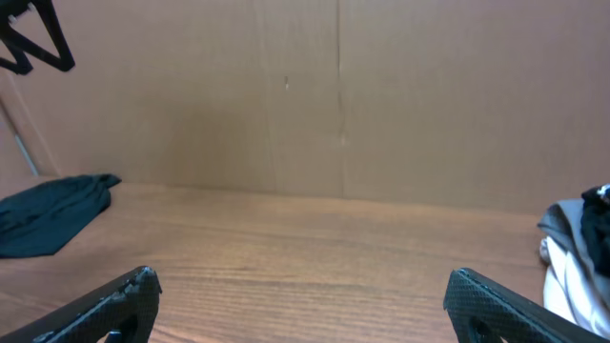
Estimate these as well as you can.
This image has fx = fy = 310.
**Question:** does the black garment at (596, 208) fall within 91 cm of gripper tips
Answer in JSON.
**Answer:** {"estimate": true}

